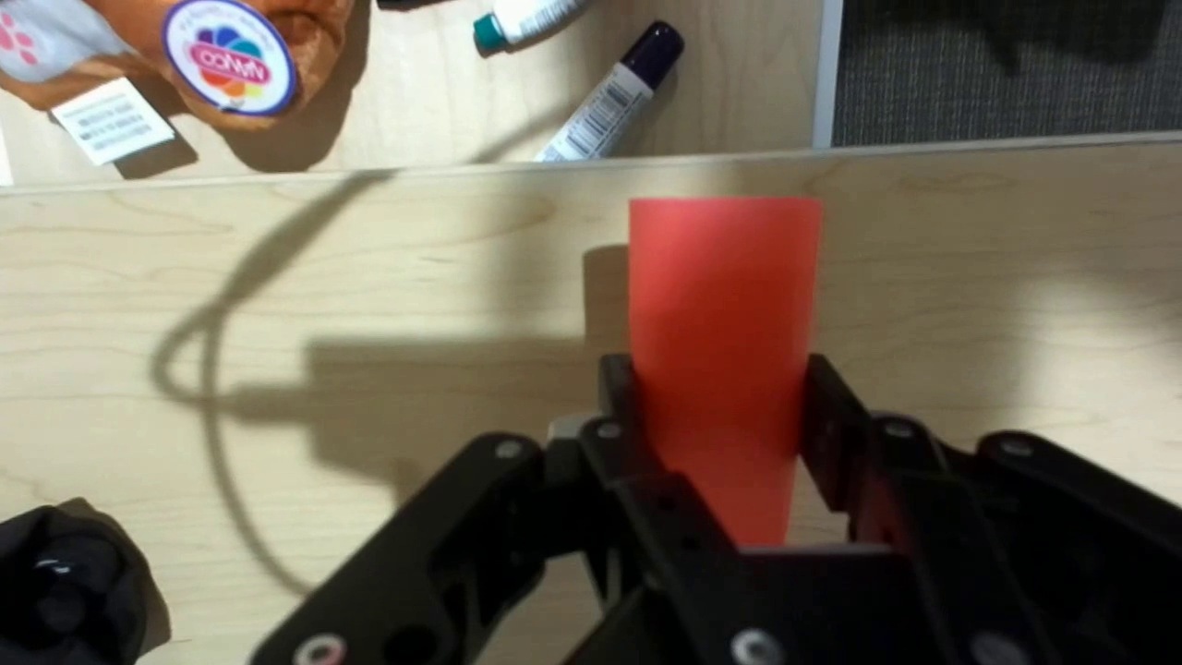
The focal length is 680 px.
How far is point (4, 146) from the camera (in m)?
0.265
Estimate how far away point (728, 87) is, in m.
0.273
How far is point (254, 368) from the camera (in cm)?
22.5
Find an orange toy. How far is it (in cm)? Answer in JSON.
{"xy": [244, 54], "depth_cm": 20.7}
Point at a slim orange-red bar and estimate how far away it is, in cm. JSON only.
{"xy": [720, 250], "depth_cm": 14.5}
